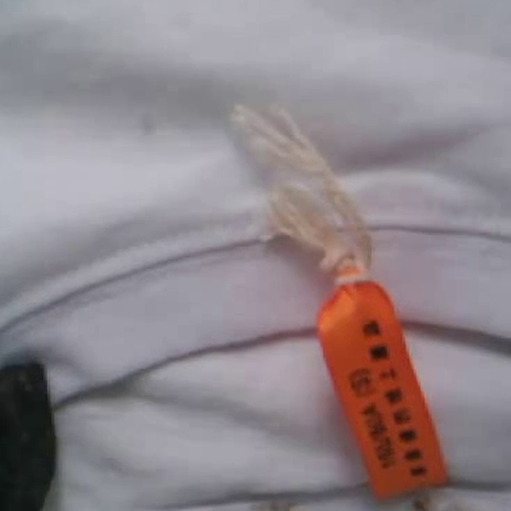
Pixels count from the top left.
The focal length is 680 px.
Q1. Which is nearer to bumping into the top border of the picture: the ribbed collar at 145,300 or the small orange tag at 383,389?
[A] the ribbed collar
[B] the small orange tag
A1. [A] the ribbed collar

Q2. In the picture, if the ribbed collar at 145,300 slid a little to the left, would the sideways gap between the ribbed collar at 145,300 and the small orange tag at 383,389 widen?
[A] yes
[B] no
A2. [A] yes

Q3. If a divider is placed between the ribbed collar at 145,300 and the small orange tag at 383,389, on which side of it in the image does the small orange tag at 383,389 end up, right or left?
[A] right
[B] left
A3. [A] right

